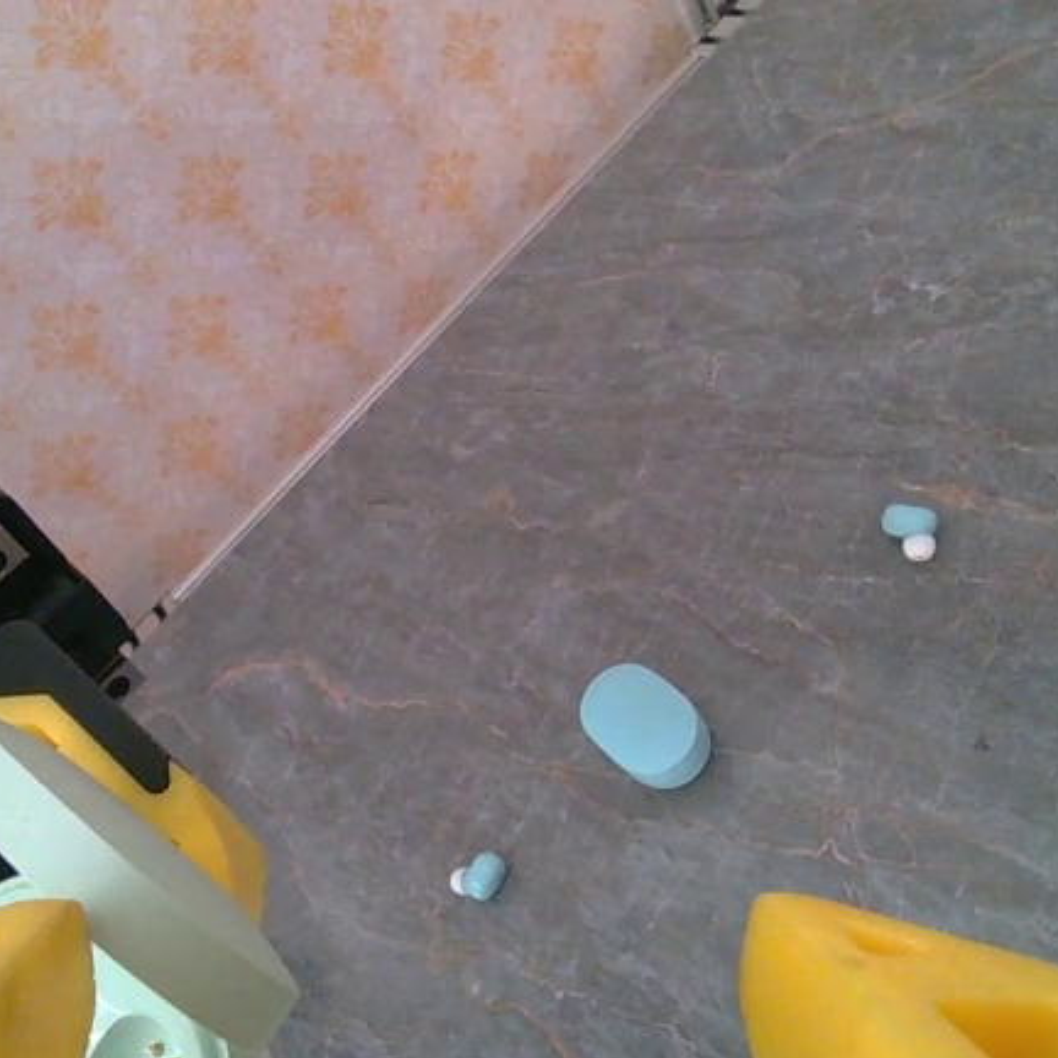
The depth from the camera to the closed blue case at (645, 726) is 403 millimeters.
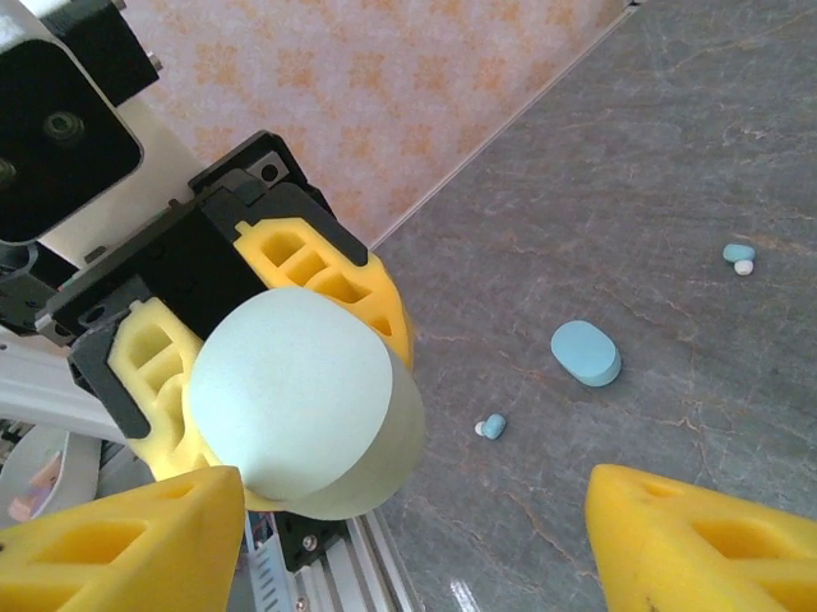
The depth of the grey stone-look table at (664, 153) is 500 millimeters.
